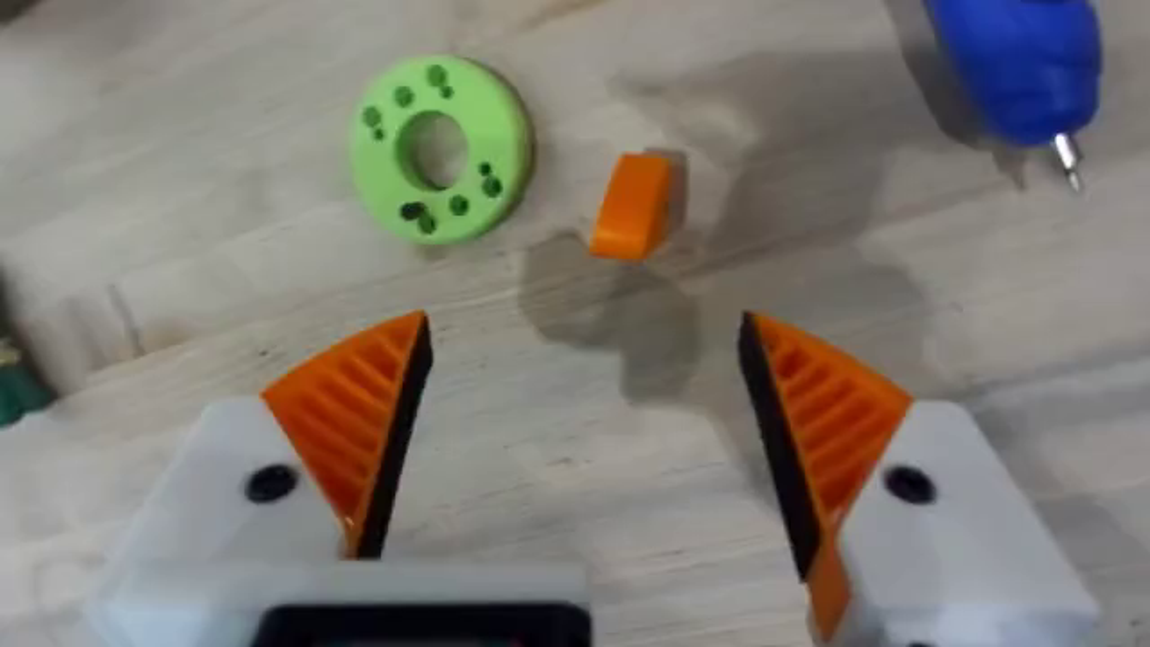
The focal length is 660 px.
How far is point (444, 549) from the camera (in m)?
0.370
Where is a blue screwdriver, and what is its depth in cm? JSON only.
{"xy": [1019, 44], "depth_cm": 24.0}
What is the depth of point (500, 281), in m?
0.338
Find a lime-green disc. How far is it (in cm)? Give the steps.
Position in the image: (433, 87)
Edges: (441, 56), (441, 243)
Apparent size = 243 - 56 = 187 px
Actual size ≈ 8.7 cm
Depth = focal length · actual size / apparent size = 660 · 8.7 / 187 = 30.7 cm
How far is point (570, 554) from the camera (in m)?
0.355
